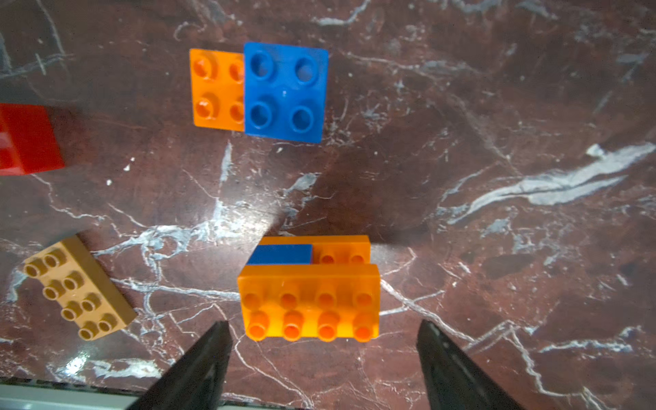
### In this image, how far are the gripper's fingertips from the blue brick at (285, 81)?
Approximately 3.7 in.

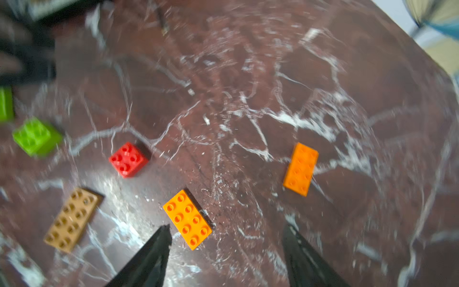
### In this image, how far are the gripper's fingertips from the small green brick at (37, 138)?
Approximately 11.2 in.

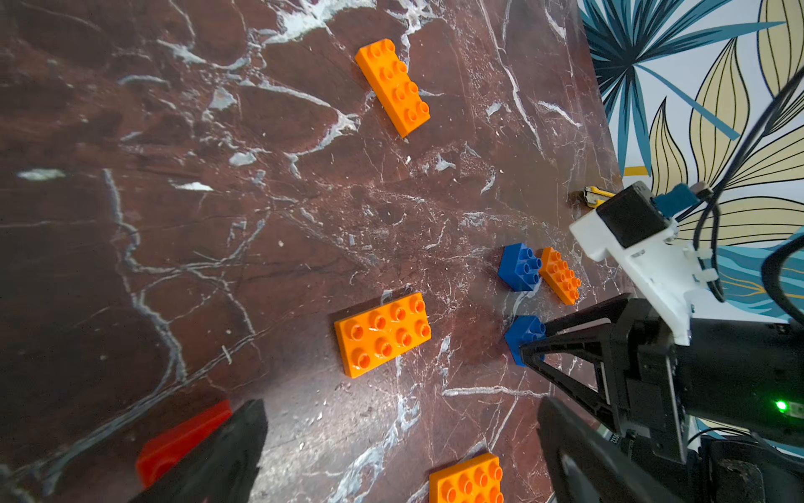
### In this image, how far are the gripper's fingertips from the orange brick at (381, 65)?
Approximately 8.4 in.

